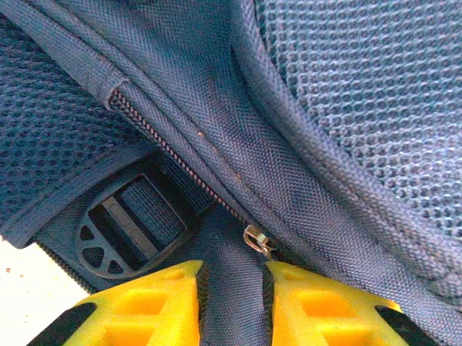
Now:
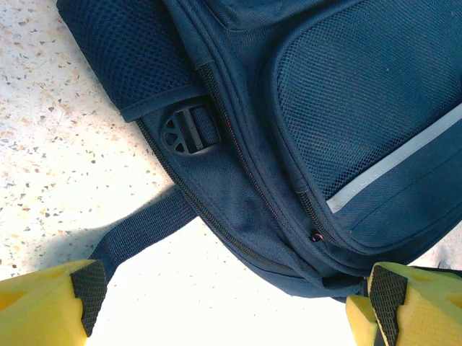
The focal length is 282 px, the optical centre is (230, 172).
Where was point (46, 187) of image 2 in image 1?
out of view
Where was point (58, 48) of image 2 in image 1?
out of view
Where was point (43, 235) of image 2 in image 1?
out of view
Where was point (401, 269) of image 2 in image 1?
on the gripper
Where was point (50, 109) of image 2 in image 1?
out of view
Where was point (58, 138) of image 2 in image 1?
out of view
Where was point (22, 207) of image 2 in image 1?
out of view
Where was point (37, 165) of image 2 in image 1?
out of view
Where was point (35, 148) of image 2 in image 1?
out of view
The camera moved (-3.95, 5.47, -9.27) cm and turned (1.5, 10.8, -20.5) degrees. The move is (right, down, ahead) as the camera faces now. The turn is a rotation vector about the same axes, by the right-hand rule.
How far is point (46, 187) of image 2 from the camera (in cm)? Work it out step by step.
Match in image 1: out of view, so can't triangulate
Depth: about 16.1 cm
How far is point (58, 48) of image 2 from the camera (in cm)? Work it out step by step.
Match in image 1: out of view, so can't triangulate
Depth: about 16.7 cm
